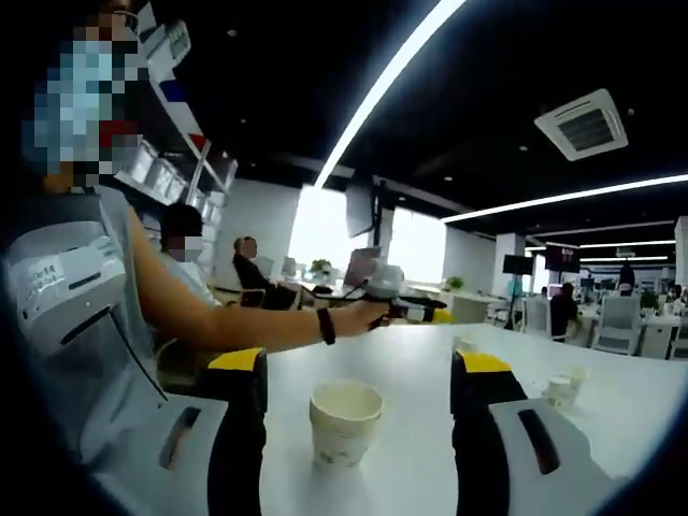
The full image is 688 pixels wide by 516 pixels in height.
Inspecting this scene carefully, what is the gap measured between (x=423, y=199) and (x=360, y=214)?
427.5 cm

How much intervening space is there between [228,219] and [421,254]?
484.5cm

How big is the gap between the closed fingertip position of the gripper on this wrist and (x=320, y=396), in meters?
0.123

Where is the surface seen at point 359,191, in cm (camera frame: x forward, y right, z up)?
(115.2, 2.7, 30.6)

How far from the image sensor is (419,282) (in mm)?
5744

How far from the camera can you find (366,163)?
1.036 m

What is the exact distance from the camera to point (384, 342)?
71.3 centimetres

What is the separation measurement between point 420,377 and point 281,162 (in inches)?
175.21

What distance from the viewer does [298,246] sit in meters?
4.949

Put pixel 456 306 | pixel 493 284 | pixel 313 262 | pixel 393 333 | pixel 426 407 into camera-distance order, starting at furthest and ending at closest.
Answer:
pixel 493 284, pixel 456 306, pixel 313 262, pixel 393 333, pixel 426 407

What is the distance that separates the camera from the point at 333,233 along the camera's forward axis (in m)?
5.178

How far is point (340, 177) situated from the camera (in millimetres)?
4824

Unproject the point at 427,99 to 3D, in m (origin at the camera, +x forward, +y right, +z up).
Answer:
(2.092, 0.833, 1.736)

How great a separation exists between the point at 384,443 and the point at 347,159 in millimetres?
4235

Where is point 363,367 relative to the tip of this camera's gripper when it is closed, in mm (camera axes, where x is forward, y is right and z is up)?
(372, 12, -224)

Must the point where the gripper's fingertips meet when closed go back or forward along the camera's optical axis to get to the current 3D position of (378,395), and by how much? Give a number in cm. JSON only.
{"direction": "forward", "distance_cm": 7.3}

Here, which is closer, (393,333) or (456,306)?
(393,333)

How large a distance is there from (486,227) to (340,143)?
5218mm

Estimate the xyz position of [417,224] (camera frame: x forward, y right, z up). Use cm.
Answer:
(589.4, 168.4, 72.1)

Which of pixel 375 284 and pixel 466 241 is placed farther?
pixel 466 241

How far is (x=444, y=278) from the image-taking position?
590.9cm

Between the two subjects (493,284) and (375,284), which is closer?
(375,284)

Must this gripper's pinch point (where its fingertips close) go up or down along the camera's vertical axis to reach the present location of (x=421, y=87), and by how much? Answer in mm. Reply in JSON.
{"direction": "up", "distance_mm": 1826}

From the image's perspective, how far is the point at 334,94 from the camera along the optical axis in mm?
2241

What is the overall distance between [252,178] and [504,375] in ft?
18.204

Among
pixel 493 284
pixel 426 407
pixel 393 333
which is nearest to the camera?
pixel 426 407

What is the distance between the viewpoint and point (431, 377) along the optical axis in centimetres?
45.6
